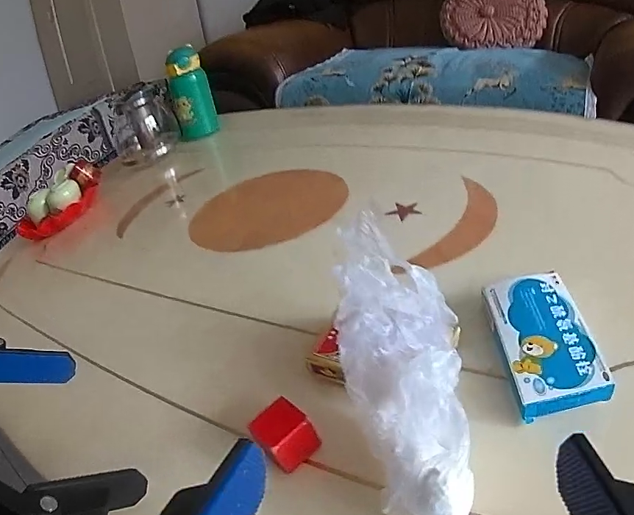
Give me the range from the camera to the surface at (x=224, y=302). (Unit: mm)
417 mm
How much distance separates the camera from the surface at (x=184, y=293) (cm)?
44.9 cm
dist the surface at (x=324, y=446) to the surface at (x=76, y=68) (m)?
3.286 m
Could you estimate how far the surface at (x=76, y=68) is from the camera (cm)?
264.7 cm
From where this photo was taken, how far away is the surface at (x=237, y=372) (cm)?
34.0 cm
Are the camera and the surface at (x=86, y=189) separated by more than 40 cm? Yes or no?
Yes
